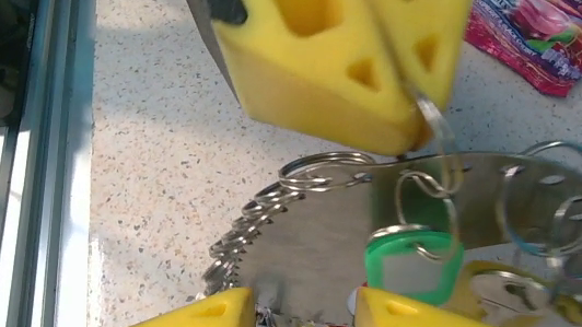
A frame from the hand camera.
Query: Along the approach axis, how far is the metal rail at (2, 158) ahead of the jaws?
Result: 211 millimeters.
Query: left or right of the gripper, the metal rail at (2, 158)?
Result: Left.
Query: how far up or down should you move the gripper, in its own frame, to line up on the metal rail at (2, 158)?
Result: 72 millimeters down.
